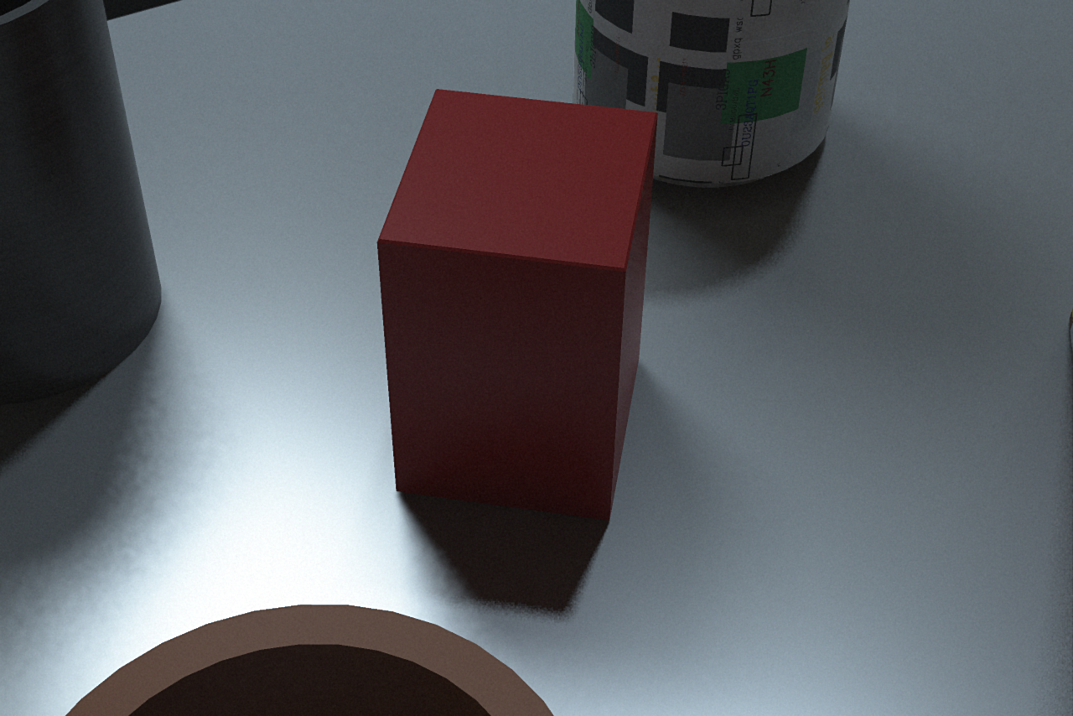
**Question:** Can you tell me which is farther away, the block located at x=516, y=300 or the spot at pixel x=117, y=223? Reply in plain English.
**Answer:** The spot at pixel x=117, y=223 is farther.

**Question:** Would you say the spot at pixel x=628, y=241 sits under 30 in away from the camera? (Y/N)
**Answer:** Y

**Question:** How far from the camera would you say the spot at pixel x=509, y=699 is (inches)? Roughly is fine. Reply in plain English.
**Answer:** I'd say 10 in.

